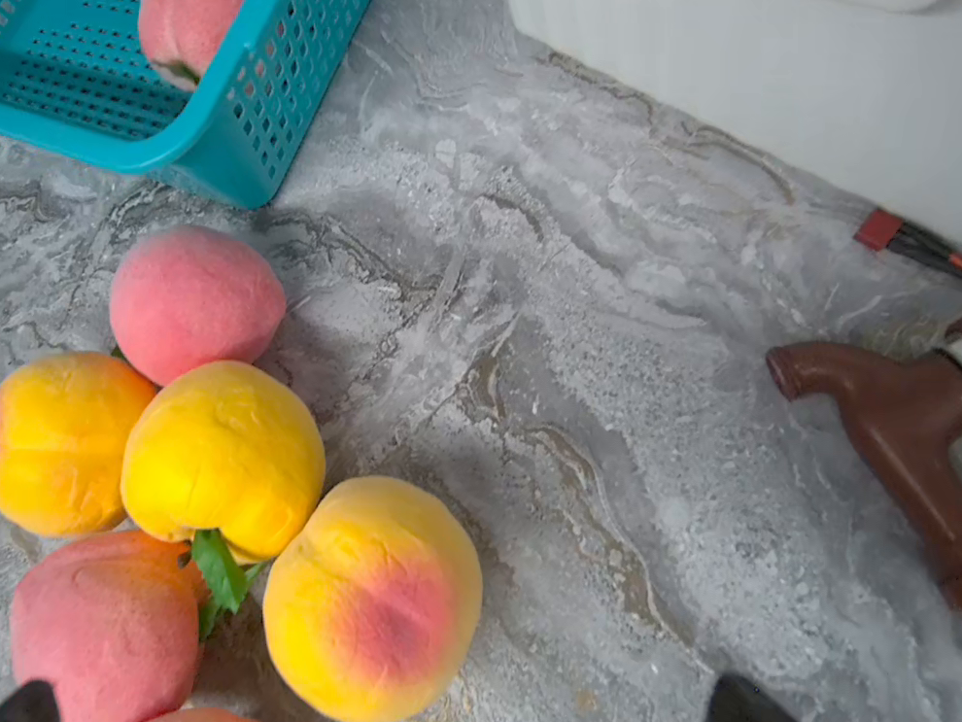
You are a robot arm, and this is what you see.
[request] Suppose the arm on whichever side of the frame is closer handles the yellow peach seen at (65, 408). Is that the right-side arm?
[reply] no
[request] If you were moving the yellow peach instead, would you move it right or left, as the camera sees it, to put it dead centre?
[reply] right
